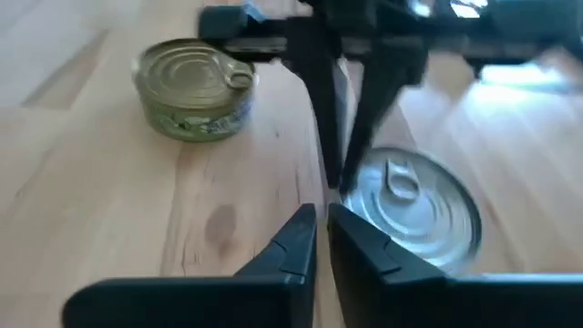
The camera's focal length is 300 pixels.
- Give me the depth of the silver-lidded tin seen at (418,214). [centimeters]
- roughly 20.2 cm
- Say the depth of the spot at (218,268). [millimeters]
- roughly 159 mm
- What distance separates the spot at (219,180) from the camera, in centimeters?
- roughly 19.5 cm
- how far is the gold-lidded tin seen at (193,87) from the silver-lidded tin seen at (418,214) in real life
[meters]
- roughly 0.177 m
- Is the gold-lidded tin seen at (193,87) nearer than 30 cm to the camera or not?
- yes
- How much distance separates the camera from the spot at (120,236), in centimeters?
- roughly 16.1 cm
